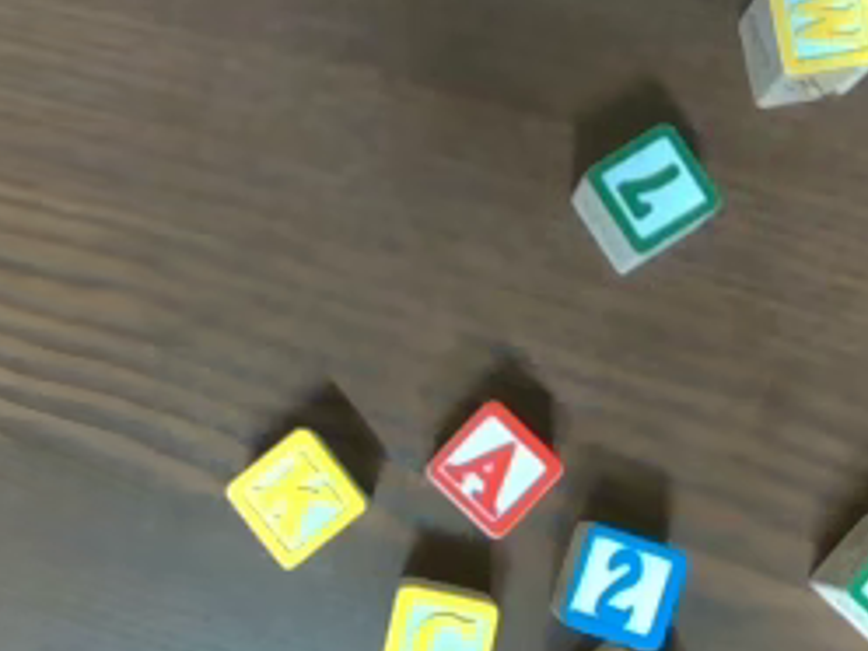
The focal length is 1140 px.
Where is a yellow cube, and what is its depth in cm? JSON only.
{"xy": [295, 498], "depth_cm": 32.7}
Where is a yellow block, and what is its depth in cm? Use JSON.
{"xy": [442, 628], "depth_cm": 32.4}
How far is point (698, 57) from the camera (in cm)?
36.2
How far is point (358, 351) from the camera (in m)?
0.36
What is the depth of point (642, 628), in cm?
32.2
